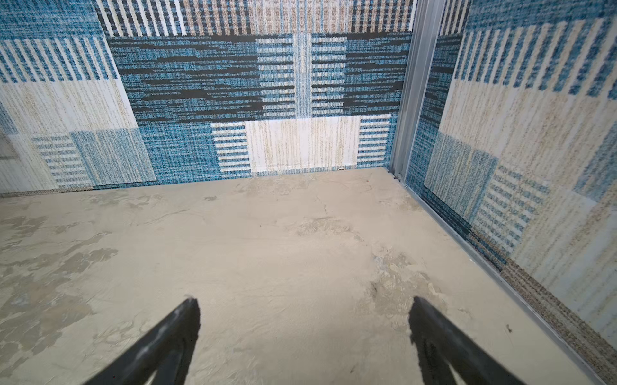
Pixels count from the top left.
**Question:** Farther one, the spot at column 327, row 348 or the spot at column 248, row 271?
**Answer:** the spot at column 248, row 271

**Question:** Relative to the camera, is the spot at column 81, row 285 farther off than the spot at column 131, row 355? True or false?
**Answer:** true

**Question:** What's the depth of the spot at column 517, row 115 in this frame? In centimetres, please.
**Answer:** 27.5 cm

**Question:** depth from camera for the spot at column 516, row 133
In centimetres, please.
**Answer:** 27.7 cm

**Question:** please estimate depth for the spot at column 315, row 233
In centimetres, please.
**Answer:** 32.4 cm

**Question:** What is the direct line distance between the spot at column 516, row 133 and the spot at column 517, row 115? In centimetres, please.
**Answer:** 2.1 cm

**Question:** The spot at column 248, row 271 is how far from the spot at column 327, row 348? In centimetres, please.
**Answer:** 12.2 cm

